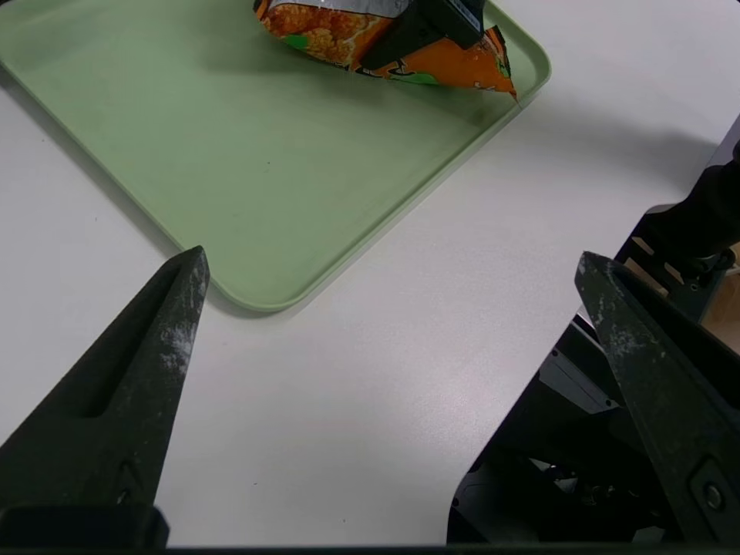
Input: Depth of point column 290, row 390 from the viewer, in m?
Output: 0.282 m.
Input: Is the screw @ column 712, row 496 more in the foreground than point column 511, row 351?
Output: Yes.
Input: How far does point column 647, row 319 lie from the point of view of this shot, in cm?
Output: 9.8 cm.
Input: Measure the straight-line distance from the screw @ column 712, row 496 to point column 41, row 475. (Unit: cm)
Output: 9.9 cm.
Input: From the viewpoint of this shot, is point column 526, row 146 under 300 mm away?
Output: No.
